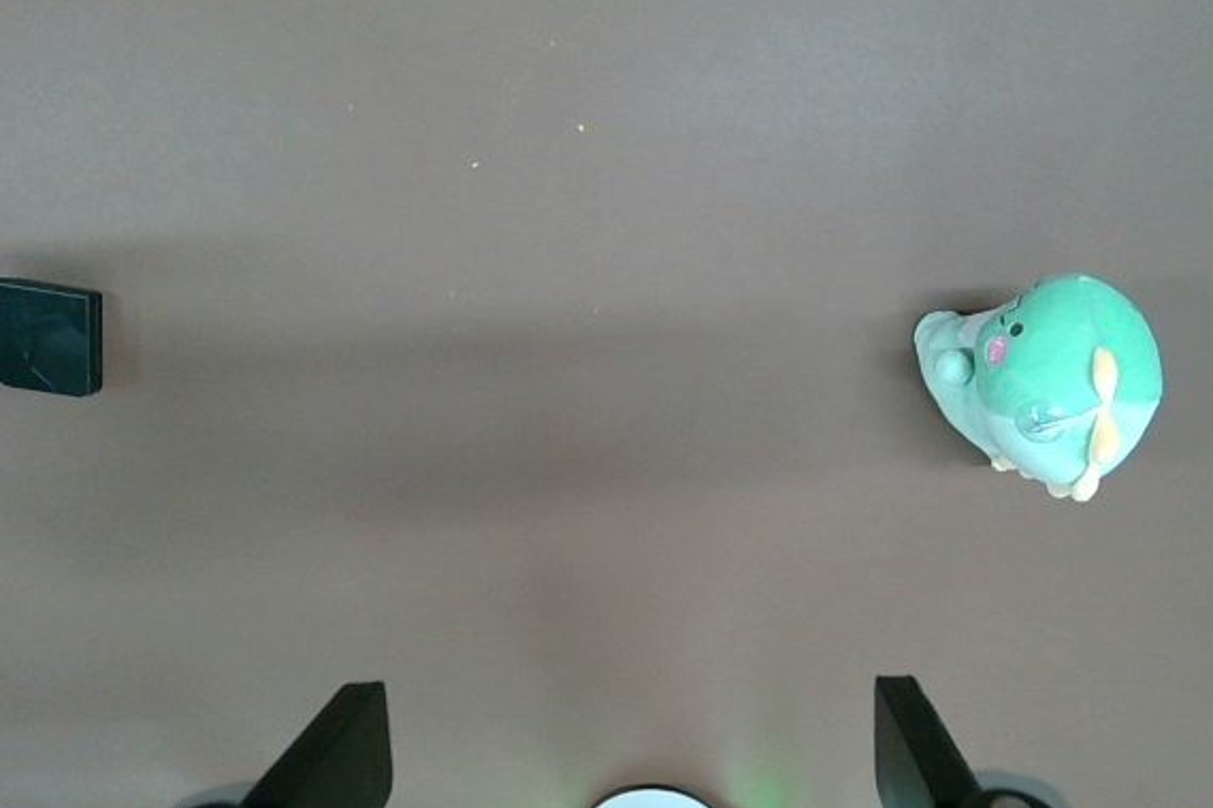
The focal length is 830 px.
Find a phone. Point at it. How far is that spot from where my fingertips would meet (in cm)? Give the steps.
Where the fingertips would meet: at (633, 693), depth ≈ 16.4 cm
Phone: at (47, 337), depth ≈ 62.8 cm
Forward = object depth − fingertip depth = 62.8 − 16.4 = 46.4 cm
Right of the fingertips ≈ -48.1 cm
Down from the fingertips ≈ -10.3 cm
Straight-line distance = √(forward² + right² + down²) = √(46.4² + (-48.1)² + (-10.3)²) = 67.6 cm
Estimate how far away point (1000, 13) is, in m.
0.572
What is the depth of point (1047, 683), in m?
0.703
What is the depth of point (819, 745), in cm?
72.3
